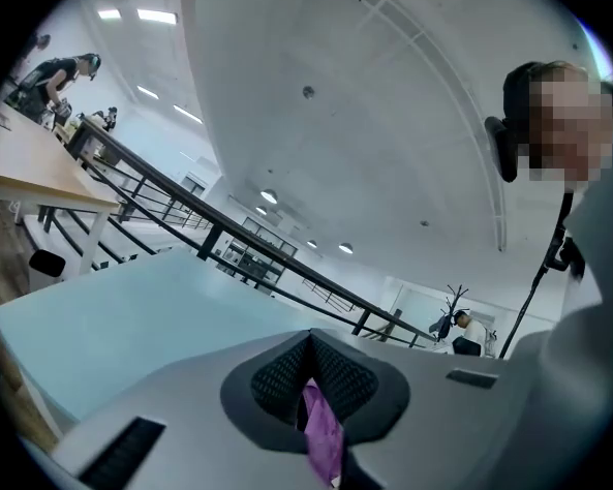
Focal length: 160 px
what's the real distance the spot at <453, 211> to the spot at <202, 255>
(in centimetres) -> 395.3 centimetres.
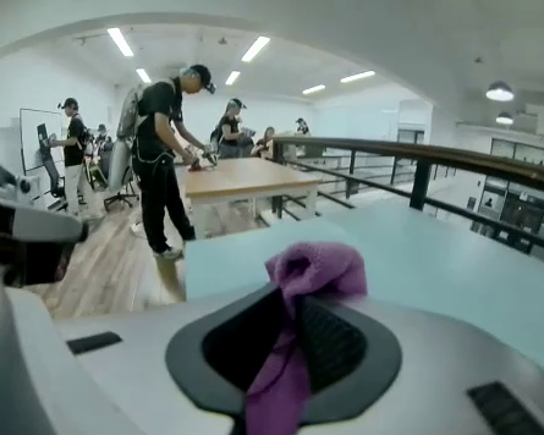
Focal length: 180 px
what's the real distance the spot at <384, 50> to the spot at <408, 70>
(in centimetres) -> 79.8 centimetres.
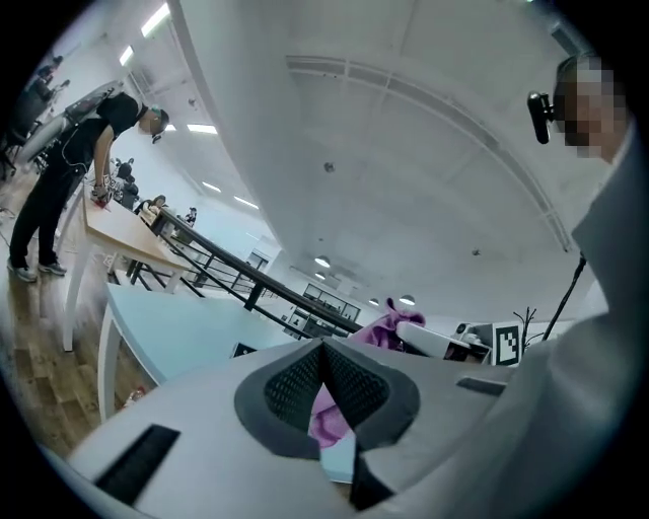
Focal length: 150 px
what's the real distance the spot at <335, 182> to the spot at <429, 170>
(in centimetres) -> 191.3 centimetres.
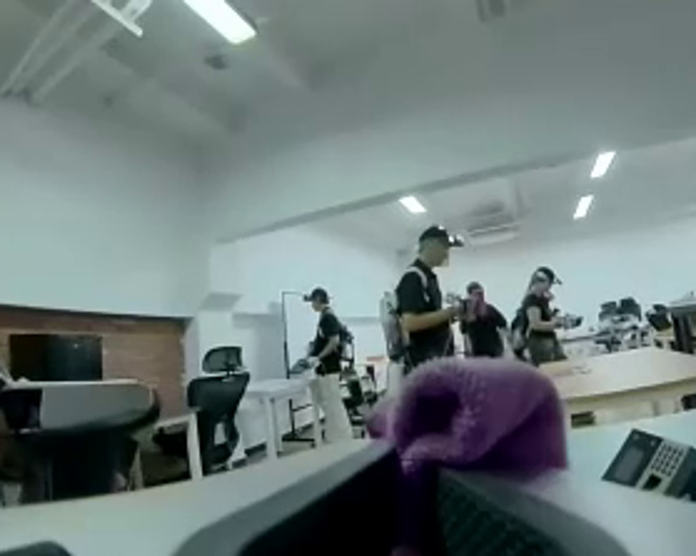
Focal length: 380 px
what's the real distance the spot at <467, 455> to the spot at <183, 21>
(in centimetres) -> 310.7 centimetres.
